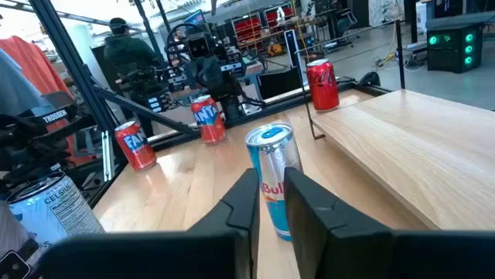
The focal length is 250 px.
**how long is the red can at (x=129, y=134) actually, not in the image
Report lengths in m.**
Approximately 0.122 m.

